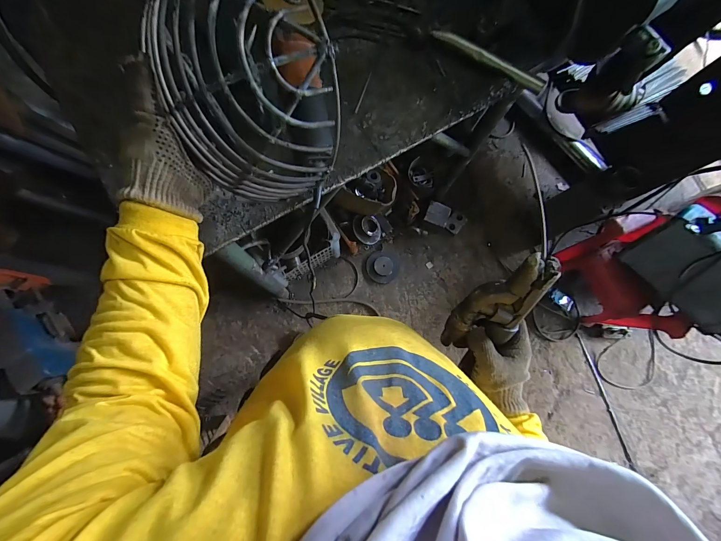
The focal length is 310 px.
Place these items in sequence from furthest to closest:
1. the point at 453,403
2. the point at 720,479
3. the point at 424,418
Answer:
the point at 720,479 > the point at 453,403 > the point at 424,418

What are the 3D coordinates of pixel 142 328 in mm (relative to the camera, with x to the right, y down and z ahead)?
(-197, 53, 279)

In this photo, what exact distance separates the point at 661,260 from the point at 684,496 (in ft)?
3.420

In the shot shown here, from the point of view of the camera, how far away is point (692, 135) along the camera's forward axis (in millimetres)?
943

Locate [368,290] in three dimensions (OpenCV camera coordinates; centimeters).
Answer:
(3.6, 8.8, 136.4)

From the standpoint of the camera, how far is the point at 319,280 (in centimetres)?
134.3

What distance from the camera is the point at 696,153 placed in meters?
0.944

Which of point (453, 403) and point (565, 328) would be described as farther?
point (565, 328)

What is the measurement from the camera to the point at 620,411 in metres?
1.311

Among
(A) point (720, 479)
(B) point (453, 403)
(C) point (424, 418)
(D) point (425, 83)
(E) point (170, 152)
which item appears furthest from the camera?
(A) point (720, 479)

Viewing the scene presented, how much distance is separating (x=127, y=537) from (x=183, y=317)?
20.9cm

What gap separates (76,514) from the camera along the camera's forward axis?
0.140 metres

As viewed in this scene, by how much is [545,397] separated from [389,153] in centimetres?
133.3

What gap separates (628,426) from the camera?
129.8 centimetres

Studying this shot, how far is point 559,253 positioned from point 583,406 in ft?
2.199

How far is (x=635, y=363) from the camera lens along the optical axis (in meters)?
1.352

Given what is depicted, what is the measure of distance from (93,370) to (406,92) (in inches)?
22.41

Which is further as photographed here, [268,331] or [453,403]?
[268,331]

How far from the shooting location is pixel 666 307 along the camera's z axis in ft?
3.640

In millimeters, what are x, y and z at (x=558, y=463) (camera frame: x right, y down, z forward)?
(114, 111, 177)

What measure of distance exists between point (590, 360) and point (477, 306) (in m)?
1.353

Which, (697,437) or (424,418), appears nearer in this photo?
(424,418)

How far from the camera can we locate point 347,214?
125.4 centimetres
